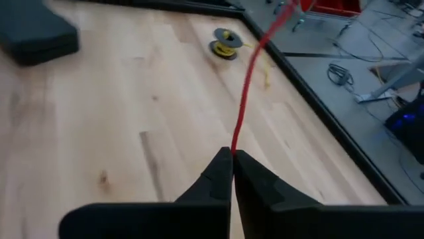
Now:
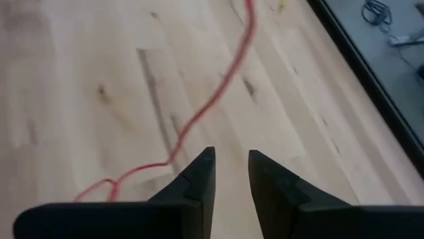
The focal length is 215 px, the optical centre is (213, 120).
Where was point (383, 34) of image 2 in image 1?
[349, 93]
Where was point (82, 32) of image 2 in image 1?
[87, 118]
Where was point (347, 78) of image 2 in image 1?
[333, 147]
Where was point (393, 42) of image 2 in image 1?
[358, 100]
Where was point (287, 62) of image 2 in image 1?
[279, 136]
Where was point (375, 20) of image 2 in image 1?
[340, 81]
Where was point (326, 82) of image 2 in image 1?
[316, 153]
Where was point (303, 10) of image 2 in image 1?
[285, 87]
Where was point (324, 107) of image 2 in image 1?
[318, 178]
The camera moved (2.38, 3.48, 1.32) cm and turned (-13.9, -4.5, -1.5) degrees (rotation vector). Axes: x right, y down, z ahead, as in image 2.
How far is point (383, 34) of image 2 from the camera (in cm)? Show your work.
In image 1: (349, 93)
Lens distortion: small
Without the rotation = (349, 93) rotated by (13.9, 4.5, 1.5) degrees = (385, 38)
Shift in y = 38 − 34 = 4 px, too small to triangulate
Depth ≈ 198.9 cm
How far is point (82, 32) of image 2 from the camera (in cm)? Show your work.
In image 1: (87, 118)
Lens distortion: small
Without the rotation = (87, 118) rotated by (13.9, 4.5, 1.5) degrees = (106, 63)
Shift in y = 63 − 32 = 31 px
Pixels from centre = 63 − 120 = -57 px
Depth = (focal length × move down − pixels from centre × move ahead) ÷ shift = (215 × 3.48 − (-57) × 1.32) ÷ 31 = (748.2 − (-75.24)) ÷ 31 = 823.44 ÷ 31 = 26.6 cm
